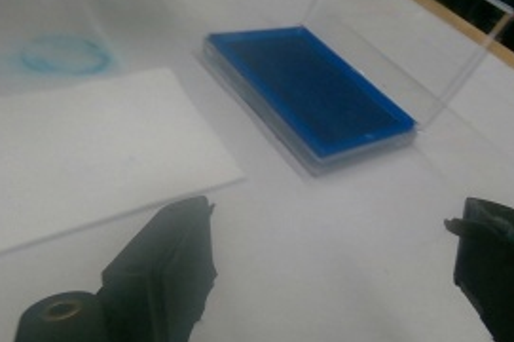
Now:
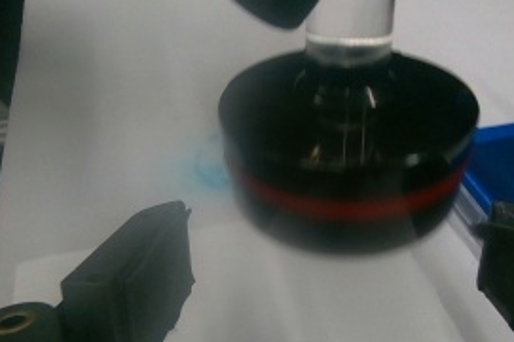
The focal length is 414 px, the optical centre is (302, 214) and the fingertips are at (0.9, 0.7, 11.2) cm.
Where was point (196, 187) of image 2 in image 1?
[26, 71]
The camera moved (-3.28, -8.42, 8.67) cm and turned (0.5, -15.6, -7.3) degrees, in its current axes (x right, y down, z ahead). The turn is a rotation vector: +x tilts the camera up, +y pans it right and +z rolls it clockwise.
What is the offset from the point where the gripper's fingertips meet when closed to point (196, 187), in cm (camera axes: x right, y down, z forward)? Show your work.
Match in image 1: (26, 71)
Lens distortion: small
With the camera's turn undone = (26, 71) rotated by (-0.5, 15.6, 7.3) degrees = (184, 69)
Parallax in y = 69 − 187 = -118 px
Pixels from centre = 69 − 214 = -145 px
Depth = (focal length × move down − pixels from centre × move ahead) ÷ parallax = (414 × (-8.42) − (-145) × 8.67) ÷ (-118) = (-3485.88 − (-1257.15)) ÷ (-118) = -2228.73 ÷ (-118) = 18.9 cm
Right of the camera = (x − centre x) × depth ÷ focal length = (196 − 302) × 18.9 ÷ 414 = -4.8 cm
Down from the camera = (y − centre y) × depth ÷ focal length = (187 − 214) × 18.9 ÷ 414 = -1.2 cm
From the fingertips = (right, down, depth) − fingertips = (-4.8, -1.2, 18.9) − (0.9, 0.7, 11.2) = (-5.7, -1.9, 7.7) cm
Is that point where the fingertips would close? no
